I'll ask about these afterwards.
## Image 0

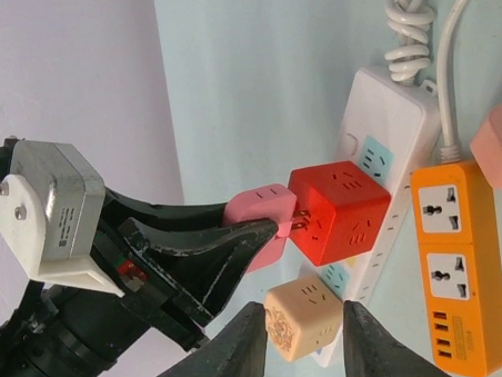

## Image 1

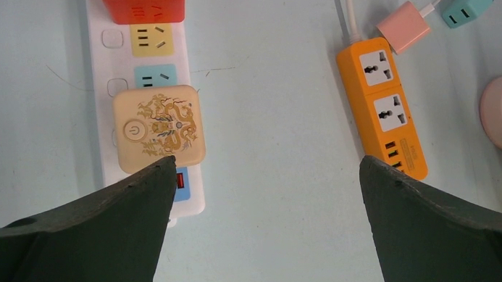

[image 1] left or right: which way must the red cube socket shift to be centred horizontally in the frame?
right

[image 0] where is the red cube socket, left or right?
right

